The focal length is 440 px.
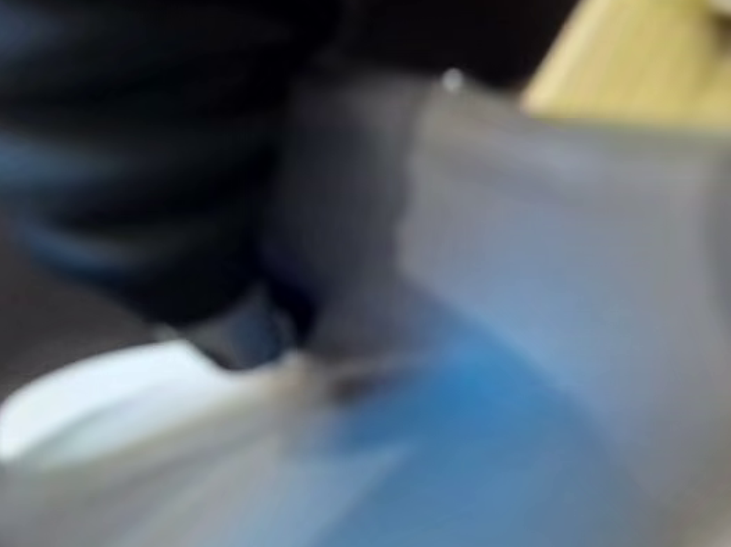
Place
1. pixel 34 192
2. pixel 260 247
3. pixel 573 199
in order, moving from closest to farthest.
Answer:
1. pixel 34 192
2. pixel 260 247
3. pixel 573 199

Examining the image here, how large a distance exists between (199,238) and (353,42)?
5.8cm

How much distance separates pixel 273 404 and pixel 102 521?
53mm

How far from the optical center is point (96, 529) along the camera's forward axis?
0.368 ft

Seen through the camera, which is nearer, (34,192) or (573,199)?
(34,192)

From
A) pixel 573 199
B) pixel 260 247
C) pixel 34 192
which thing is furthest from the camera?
pixel 573 199

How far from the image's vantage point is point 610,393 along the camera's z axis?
0.098m

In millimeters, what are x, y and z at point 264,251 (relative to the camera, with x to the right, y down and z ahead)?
(-21, -5, 93)

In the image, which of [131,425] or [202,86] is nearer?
[202,86]

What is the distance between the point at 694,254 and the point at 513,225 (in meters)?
0.041

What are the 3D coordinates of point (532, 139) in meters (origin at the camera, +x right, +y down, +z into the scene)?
(0.043, -0.034, 0.115)

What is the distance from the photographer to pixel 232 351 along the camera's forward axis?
9.3 centimetres

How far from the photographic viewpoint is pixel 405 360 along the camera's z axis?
0.113 m

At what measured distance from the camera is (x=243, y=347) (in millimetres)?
93

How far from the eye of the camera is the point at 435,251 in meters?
0.117

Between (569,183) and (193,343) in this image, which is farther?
(569,183)

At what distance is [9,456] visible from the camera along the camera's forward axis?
5.13 inches

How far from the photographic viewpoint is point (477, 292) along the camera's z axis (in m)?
0.112

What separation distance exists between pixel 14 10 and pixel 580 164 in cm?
11.1

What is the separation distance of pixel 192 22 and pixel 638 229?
10.3 cm

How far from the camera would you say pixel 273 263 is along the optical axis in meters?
0.099

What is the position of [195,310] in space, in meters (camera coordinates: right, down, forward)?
(-0.032, 0.007, 0.082)

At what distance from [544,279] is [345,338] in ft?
0.173
